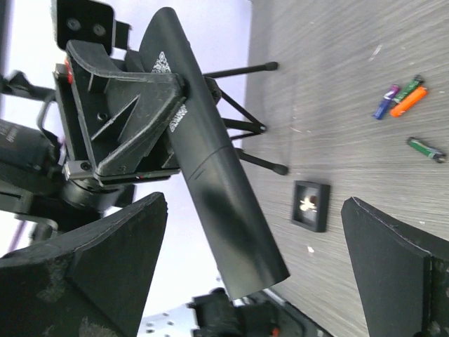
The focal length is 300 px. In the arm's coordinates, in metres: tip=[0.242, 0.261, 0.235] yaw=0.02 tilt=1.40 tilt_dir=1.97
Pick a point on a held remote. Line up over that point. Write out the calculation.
Held remote: at (220, 175)
Going straight down, the gripper lands at: (253, 203)
Offset right in the picture ≈ 0.010 m, after correcting for the viewing angle (in raw pixels, the point is left of the landing spot)
Offset up in the picture ≈ 0.010 m
Picture right, in the arm's axes = (cos(yaw), sin(yaw)) = (cos(0.02), sin(0.02)) = (1.000, 0.020)
Picture up, in the arm's axes = (-sin(yaw), cos(yaw)) = (-0.020, 1.000)
Move = offset right × picture right + offset up × picture up = 0.010 × (1.000, 0.020) + 0.010 × (-0.020, 1.000) = (0.010, 0.010) m
Target = tip + move = (0.242, 0.261) + (0.010, 0.010) = (0.252, 0.271) m
Length of the move = √(0.010² + 0.010²) = 0.014 m
Lined up already (within 0.02 m)? 0.014 < 0.02, so yes
